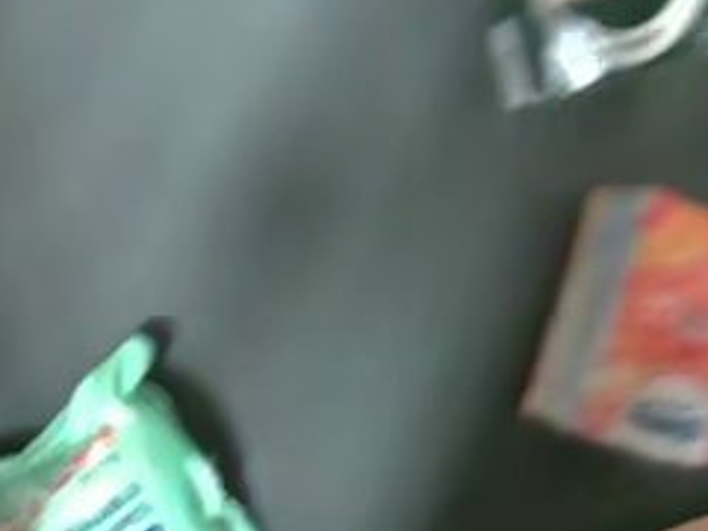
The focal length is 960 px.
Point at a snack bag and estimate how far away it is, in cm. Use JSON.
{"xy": [674, 261], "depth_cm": 27.8}
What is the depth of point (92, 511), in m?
0.236
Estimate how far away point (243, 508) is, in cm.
27.6
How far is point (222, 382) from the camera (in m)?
0.276
